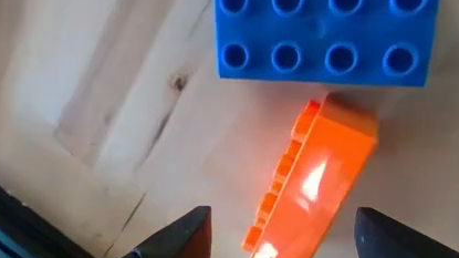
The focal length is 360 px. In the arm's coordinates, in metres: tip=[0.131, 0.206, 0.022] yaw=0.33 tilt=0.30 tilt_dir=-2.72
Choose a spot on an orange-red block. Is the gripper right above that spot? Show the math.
Orange-red block: at (310, 199)
Going straight down, the gripper lands at: (300, 204)
Gap right in the picture ≈ 0.004 m
Gap up in the picture ≈ 0.002 m
Picture right, in the arm's axes = (cos(yaw), sin(yaw)) = (cos(0.33), sin(0.33)) = (0.946, 0.324)
Picture up, in the arm's axes = (-sin(yaw), cos(yaw)) = (-0.324, 0.946)
Move = gap right * picture right + gap up * picture up = 0.004 * (0.946, 0.324) + 0.002 * (-0.324, 0.946) = (0.003, 0.003) m
New position = tip + move = (0.131, 0.206) + (0.003, 0.003) = (0.134, 0.209) m
Distance to move = sqrt(0.003^2 + 0.003^2) = 0.004 m
Lined up (within 0.02 m)? 0.004 < 0.02, so yes
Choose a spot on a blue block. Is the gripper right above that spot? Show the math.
Blue block: at (329, 24)
Going straight down, the gripper lands at: (300, 204)
Gap right in the picture ≈ 0.006 m
Gap up in the picture ≈ 0.057 m
Picture right, in the arm's axes = (cos(yaw), sin(yaw)) = (cos(0.33), sin(0.33)) = (0.946, 0.324)
Picture up, in the arm's axes = (-sin(yaw), cos(yaw)) = (-0.324, 0.946)
Move = gap right * picture right + gap up * picture up = 0.006 * (0.946, 0.324) + 0.057 * (-0.324, 0.946) = (-0.013, 0.056) m
New position = tip + move = (0.131, 0.206) + (-0.013, 0.056) = (0.118, 0.262) m
Distance to move = sqrt((-0.013)^2 + 0.056^2) = 0.057 m
Lined up (within 0.02 m)? 0.057 >= 0.02, so no
